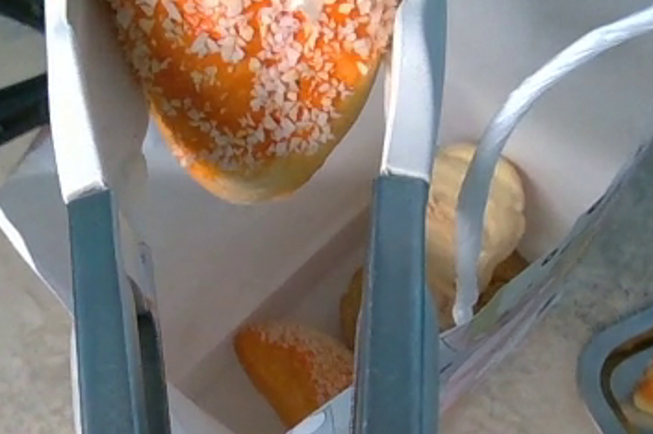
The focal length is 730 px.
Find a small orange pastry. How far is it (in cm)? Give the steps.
Position in the image: (294, 368)
Opposite edges: (255, 385), (325, 336)
Apparent span = √((325 - 255)² + (385 - 336)²) = 85 px
Actual span ≈ 5.0 cm
Distance from the camera = focal length · actual span / apparent span = 730 · 5.0 / 85 = 42.9 cm
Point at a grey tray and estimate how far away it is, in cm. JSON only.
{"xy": [622, 418], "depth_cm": 41.4}
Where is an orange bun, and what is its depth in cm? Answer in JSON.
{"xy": [240, 6], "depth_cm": 11.9}
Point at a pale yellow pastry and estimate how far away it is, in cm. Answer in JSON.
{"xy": [501, 212], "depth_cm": 33.5}
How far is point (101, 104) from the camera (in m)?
0.107
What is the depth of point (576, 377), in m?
0.425
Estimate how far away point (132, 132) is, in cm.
11.5
